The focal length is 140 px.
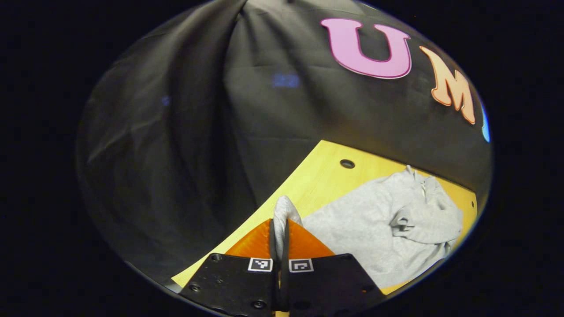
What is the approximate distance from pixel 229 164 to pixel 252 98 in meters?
0.352

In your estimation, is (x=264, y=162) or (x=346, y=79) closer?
(x=346, y=79)

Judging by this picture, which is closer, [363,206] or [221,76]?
[363,206]

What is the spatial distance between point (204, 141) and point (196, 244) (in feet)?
1.685

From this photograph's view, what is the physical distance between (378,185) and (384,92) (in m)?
0.347

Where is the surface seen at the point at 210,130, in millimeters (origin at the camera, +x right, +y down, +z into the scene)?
(-262, -127, 463)

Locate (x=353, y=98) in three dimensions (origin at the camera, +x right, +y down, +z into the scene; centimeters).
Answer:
(24.8, -24.5, 40.2)

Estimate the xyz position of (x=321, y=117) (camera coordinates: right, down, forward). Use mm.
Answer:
(154, -188, 511)

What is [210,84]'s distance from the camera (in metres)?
0.389

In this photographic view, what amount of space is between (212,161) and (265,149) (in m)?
0.255

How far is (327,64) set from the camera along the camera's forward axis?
0.361 metres

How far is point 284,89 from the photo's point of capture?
48.1cm

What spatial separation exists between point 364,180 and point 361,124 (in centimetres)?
23.8

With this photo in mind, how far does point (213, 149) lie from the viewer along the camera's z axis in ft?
1.656

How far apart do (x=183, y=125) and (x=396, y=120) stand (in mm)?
704

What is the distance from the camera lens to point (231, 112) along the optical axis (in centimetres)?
56.4

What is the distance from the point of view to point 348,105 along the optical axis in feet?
1.401

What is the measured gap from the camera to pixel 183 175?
0.376 m

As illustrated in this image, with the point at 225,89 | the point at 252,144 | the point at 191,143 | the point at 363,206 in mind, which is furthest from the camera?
the point at 252,144

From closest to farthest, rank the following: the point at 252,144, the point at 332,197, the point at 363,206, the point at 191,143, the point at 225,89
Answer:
the point at 363,206 < the point at 332,197 < the point at 191,143 < the point at 225,89 < the point at 252,144

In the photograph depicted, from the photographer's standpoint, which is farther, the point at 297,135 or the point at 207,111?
the point at 297,135

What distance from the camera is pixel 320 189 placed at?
0.350 m

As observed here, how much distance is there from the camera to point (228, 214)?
2.161ft
